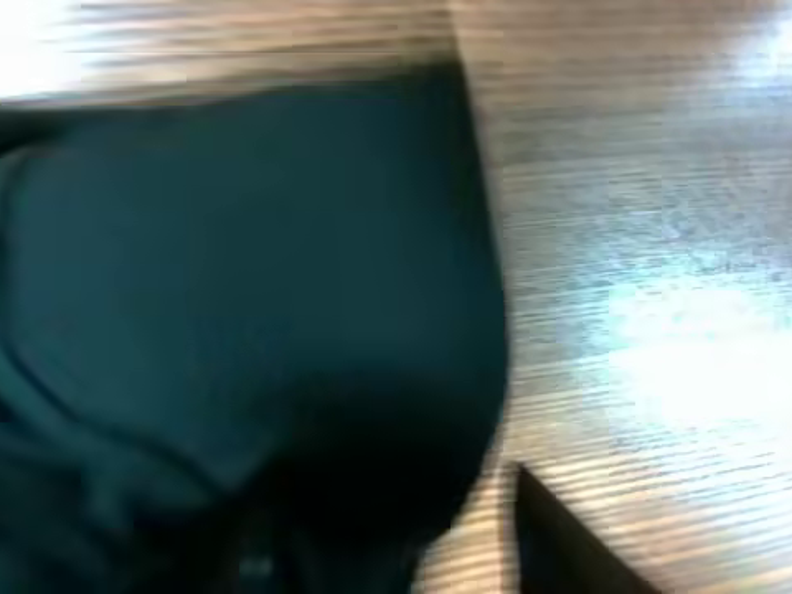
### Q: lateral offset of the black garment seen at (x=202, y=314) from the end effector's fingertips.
5.1 cm left

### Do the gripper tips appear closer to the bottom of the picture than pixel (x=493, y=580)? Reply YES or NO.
NO

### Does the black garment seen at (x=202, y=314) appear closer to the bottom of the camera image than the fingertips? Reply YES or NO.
NO

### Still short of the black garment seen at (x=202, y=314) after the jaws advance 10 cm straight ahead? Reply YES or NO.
NO

